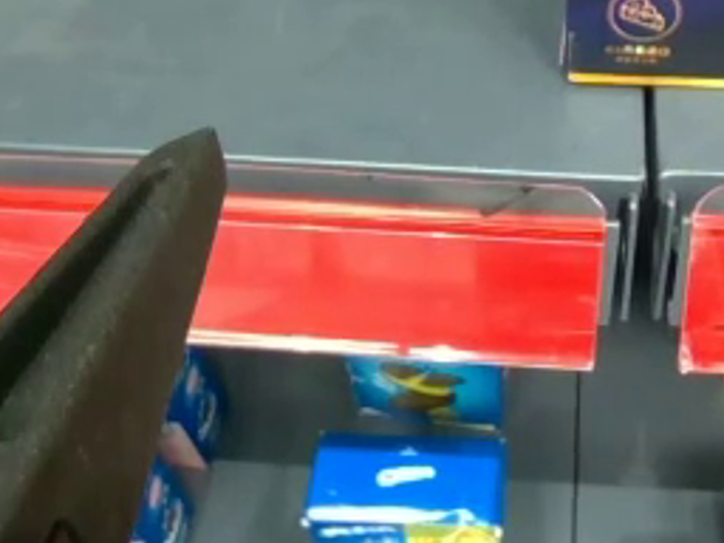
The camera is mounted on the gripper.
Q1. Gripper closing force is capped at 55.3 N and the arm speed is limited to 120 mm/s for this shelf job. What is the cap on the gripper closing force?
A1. 55.3 N

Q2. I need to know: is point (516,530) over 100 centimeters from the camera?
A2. No

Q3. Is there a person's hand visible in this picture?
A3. No, there is no hand in view.

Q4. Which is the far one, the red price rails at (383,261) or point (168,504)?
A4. point (168,504)

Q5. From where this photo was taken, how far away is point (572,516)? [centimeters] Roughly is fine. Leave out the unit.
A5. 57

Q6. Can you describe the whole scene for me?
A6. The camera looks down at grey store-style shelves with red strips along the front edge. Several blue packages sit on the lower level, and part of a dark box with a gold edge shows at the top right. A dark, pointed gripper finger reaches in from the left.

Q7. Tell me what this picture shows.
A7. It shows a gripper finger in front of grey shelving with red front strips and blue packages on the level below.

